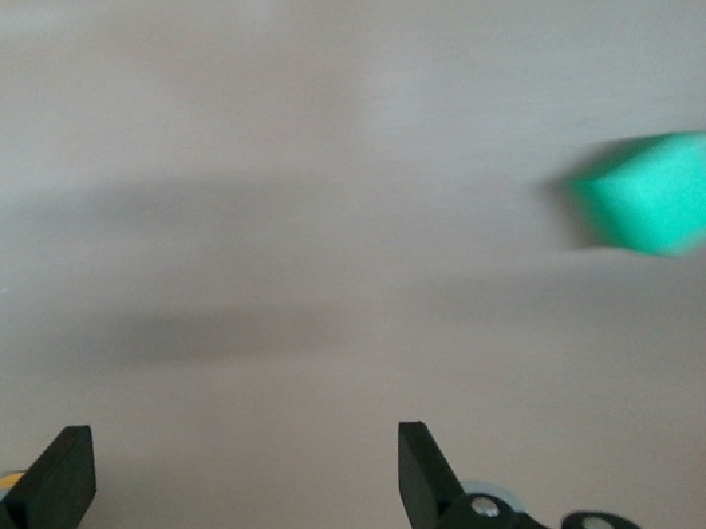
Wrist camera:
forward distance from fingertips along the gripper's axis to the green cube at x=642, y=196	10.6 cm
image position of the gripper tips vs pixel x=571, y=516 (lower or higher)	Higher
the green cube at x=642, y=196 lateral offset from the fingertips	Right: 19.7 cm
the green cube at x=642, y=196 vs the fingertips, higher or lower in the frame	Higher
